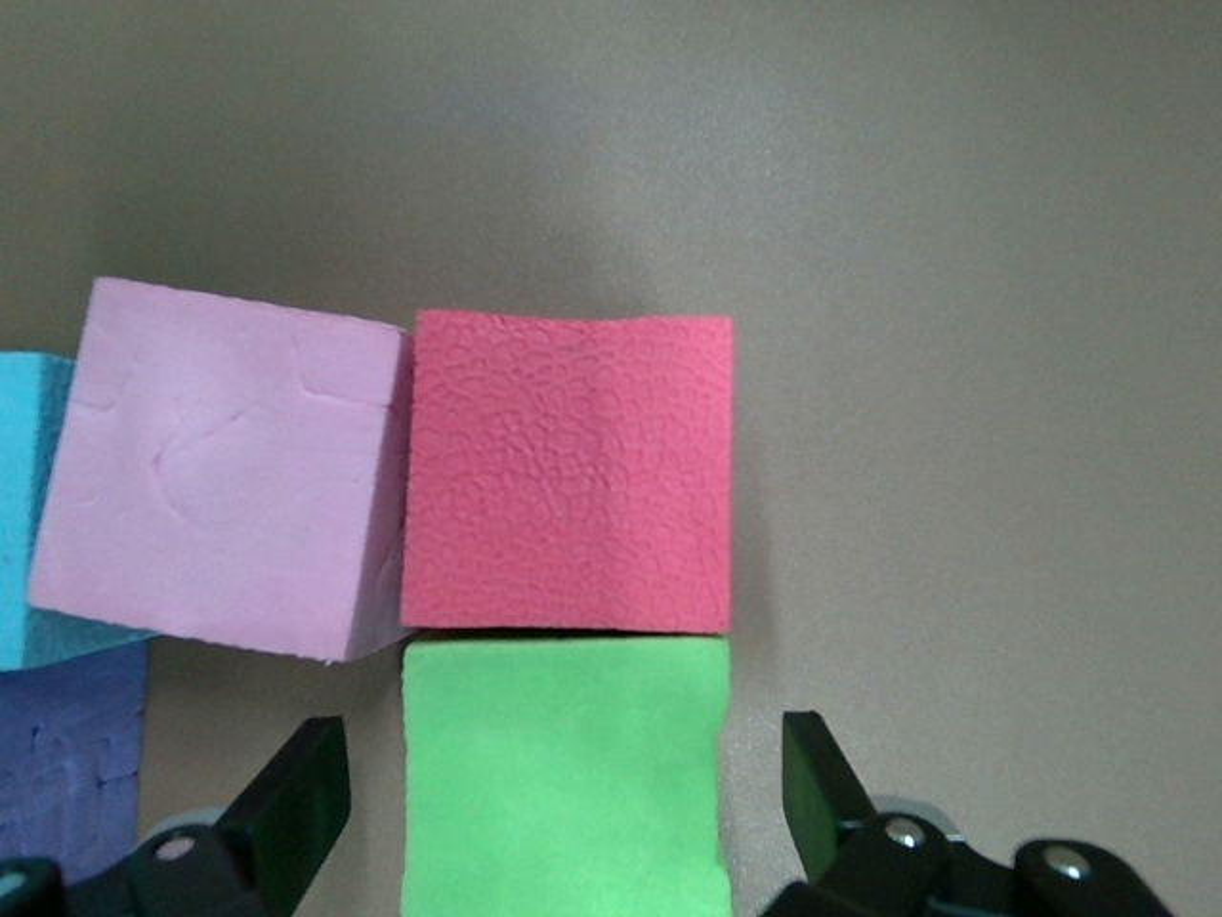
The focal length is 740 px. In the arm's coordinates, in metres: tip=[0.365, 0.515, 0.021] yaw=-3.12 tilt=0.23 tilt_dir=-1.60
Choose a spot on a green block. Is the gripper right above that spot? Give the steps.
Green block: at (568, 774)
Spot straight below the gripper: (567, 730)
Gap right in the image ≈ 0.001 m
Gap up in the image ≈ 0.002 m
Image right, in the arm's axes = (cos(yaw), sin(yaw)) = (cos(-3.12), sin(-3.12)) = (-1.000, -0.022)
Image up, in the arm's axes = (-sin(yaw), cos(yaw)) = (0.022, -1.000)
Move = gap right × image right + gap up × image up = 0.001 × (-1.000, -0.022) + 0.002 × (0.022, -1.000) = (-0.001, -0.002) m
Target = tip + move = (0.365, 0.515) + (-0.001, -0.002) = (0.364, 0.513) m
Distance to move = √((-0.001)² + (-0.002)²) = 0.002 m
Lined up (within 0.02 m)? 0.002 < 0.02, so yes
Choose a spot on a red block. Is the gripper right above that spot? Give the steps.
Red block: at (569, 472)
Spot straight below the gripper: (567, 730)
Gap right in the image ≈ 0.002 m
Gap up in the image ≈ 0.054 m
Image right, in the arm's axes = (cos(yaw), sin(yaw)) = (cos(-3.12), sin(-3.12)) = (-1.000, -0.022)
Image up, in the arm's axes = (-sin(yaw), cos(yaw)) = (0.022, -1.000)
Move = gap right × image right + gap up × image up = 0.002 × (-1.000, -0.022) + 0.054 × (0.022, -1.000) = (-0.001, -0.054) m
Target = tip + move = (0.365, 0.515) + (-0.001, -0.054) = (0.364, 0.461) m
Distance to move = √((-0.001)² + (-0.054)²) = 0.054 m
Lined up (within 0.02 m)? 0.054 ≥ 0.02, so no
